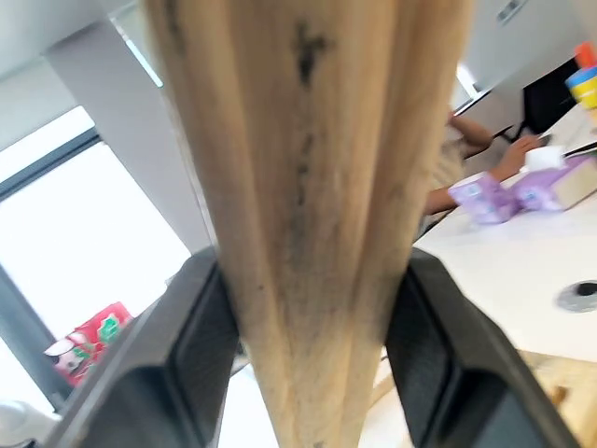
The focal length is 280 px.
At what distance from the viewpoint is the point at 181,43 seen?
0.042 m

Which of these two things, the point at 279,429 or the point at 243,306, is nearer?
the point at 243,306

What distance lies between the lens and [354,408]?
0.101 m

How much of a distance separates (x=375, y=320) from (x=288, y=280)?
0.028 metres

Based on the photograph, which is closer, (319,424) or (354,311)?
(354,311)

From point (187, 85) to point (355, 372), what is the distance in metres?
0.087

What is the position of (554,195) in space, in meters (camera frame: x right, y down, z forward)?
(0.465, -0.078, 0.521)

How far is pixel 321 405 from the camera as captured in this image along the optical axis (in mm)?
98

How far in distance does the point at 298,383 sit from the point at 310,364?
1.1 centimetres

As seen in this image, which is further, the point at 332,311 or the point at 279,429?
the point at 279,429

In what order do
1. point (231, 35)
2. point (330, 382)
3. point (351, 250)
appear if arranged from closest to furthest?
point (231, 35) → point (351, 250) → point (330, 382)

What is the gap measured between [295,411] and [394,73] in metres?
0.104

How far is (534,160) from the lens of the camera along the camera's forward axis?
1.913ft

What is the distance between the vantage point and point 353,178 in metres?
0.055

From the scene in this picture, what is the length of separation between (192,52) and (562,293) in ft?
1.555

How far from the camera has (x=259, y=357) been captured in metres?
0.083

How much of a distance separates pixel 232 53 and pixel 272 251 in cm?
3.6

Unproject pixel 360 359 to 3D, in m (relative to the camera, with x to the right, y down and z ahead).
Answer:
(0.017, 0.037, 0.086)

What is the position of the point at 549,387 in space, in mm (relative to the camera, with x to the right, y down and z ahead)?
(215, 131, 244)

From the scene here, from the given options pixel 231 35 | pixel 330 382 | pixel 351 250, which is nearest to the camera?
pixel 231 35

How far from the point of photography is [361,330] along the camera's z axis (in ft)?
0.256

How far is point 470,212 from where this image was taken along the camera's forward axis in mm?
708

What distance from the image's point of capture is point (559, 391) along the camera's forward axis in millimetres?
237
